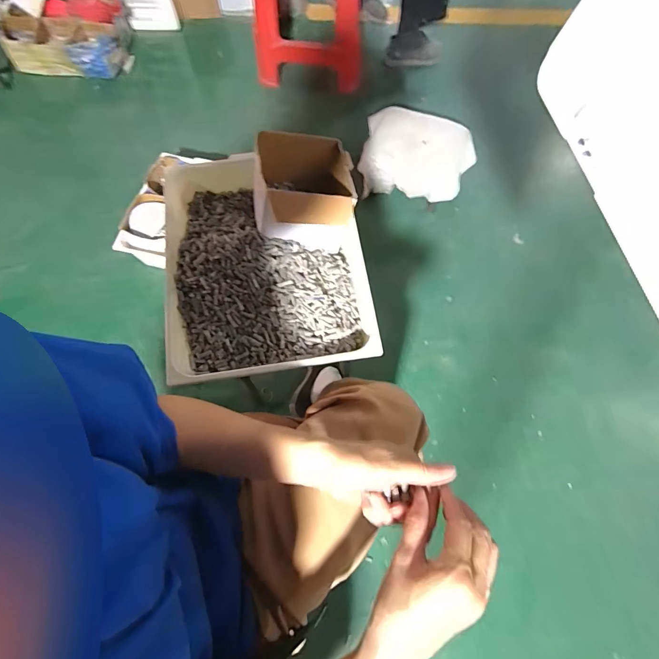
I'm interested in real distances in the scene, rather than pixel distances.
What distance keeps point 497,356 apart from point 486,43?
1129 mm

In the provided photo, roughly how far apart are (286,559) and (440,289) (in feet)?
2.828

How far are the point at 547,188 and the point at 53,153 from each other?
173.0cm

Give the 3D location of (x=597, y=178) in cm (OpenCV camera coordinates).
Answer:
(23.2, -13.0, 30.4)

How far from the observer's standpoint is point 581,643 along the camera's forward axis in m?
0.774

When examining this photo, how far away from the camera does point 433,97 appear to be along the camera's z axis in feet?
4.230

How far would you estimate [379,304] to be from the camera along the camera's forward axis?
1098 mm

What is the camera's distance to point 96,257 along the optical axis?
1125 mm

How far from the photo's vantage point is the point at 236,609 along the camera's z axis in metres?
0.383

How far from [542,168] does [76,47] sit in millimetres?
1688

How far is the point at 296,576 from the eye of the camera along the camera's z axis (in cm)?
39.5

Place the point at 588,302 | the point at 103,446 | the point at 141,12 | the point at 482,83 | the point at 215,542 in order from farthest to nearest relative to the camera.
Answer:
the point at 141,12, the point at 482,83, the point at 588,302, the point at 215,542, the point at 103,446

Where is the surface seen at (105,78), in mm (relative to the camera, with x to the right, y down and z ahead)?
(-817, -916, 1324)

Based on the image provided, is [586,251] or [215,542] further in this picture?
[586,251]

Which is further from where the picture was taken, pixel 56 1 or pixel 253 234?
pixel 56 1

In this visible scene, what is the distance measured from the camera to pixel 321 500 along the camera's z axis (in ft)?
1.285

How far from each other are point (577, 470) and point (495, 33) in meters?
1.467

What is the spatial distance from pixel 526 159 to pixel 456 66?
16.55 inches

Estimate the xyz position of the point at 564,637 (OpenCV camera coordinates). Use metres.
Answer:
(0.517, 0.676, 0.780)

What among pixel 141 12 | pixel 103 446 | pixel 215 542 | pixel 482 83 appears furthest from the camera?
pixel 141 12

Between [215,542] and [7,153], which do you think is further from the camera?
[7,153]

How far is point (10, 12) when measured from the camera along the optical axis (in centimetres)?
127.0

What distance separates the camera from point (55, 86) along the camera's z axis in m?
1.360
